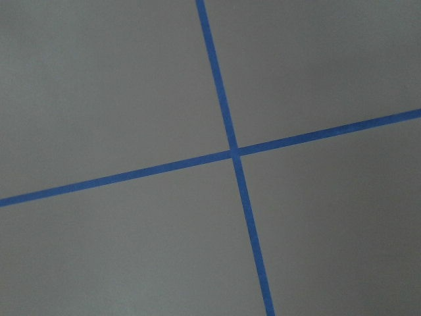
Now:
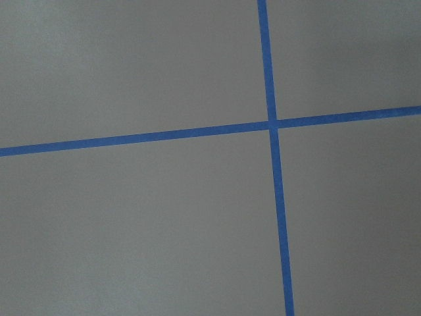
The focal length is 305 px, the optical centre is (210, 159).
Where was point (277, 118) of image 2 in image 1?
[238, 146]
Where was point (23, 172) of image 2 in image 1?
[8, 224]
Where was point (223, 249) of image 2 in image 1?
[203, 277]
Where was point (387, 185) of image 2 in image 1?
[353, 199]
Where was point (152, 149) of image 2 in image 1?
[124, 189]
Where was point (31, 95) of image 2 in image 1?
[8, 151]
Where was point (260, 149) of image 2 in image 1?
[226, 178]
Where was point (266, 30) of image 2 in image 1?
[217, 65]
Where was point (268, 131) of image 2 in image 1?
[231, 159]
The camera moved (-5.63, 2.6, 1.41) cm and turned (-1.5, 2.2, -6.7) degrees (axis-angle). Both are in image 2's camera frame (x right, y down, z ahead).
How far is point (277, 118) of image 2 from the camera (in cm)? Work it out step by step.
In image 1: (238, 146)
Lens distortion: small
Corrected for the turn = (238, 146) rotated by (1.5, -2.2, 6.7) degrees = (228, 141)
Parallax in x = 228 - 277 = -49 px
Pixels from centre = 228 - 210 = 18 px
Depth = (focal length * move right - pixels from centre * move ahead) / parallax = (305 * (-5.63) - 18 * 1.41) / (-49) = (-1717.15 - 25.38) / (-49) = -1742.53 / (-49) = 35.6 cm
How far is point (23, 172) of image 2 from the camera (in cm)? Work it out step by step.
In image 1: (8, 224)
Lens distortion: small
Corrected for the turn = (8, 224) rotated by (1.5, -2.2, 6.7) degrees = (-14, 192)
Parallax in x = -14 - 23 = -37 px
Pixels from centre = -14 - 210 = -224 px
Depth = (focal length * move right - pixels from centre * move ahead) / parallax = (305 * (-5.63) - (-224) * 1.41) / (-37) = (-1717.15 - (-315.84)) / (-37) = -1401.31 / (-37) = 37.9 cm
